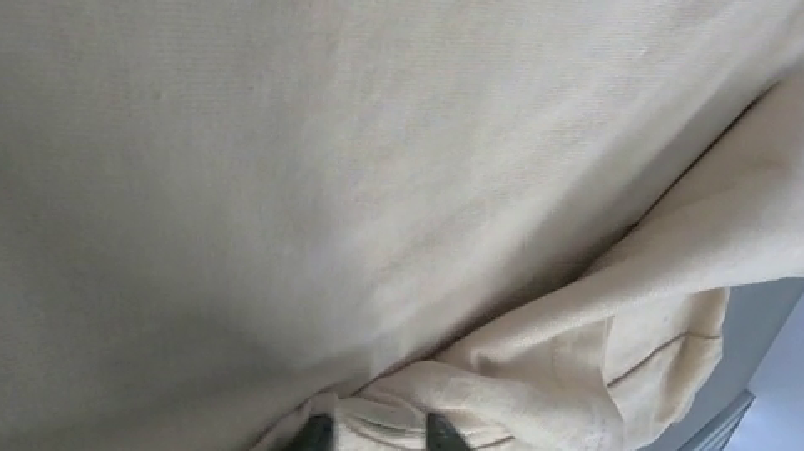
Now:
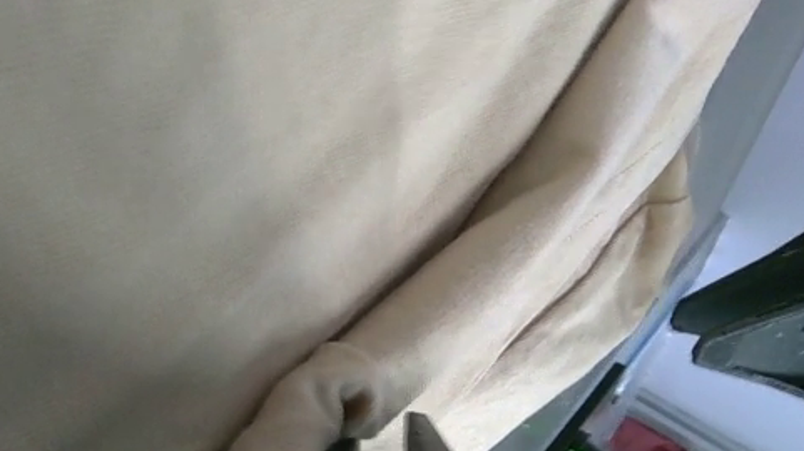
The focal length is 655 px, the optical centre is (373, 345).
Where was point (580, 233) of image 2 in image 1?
[624, 330]
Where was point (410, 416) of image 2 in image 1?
moved
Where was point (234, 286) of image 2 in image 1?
[404, 269]
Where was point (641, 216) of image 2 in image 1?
[678, 343]
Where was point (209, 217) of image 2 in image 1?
[409, 214]
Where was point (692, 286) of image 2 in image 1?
out of view
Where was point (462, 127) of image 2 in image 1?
[554, 214]
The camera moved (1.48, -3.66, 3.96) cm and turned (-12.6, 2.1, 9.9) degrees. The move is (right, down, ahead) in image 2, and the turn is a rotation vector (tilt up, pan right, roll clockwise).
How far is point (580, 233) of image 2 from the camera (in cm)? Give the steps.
In image 1: (624, 330)
Lens distortion: small
With the camera's turn undone = (624, 330) rotated by (12.6, -2.1, -9.9) degrees = (586, 142)
Parallax in y = 142 - 233 = -91 px
Pixels from centre = 142 - 345 = -203 px
Depth = (focal length · move down - pixels from centre · move ahead) / parallax = (655 · (-3.66) - (-203) · 3.96) / (-91) = (-2397.3 - (-803.88)) / (-91) = -1593.42 / (-91) = 17.5 cm
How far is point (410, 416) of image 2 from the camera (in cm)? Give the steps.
In image 1: it moved, so can't triangulate
Estimated depth ≈ 14.1 cm
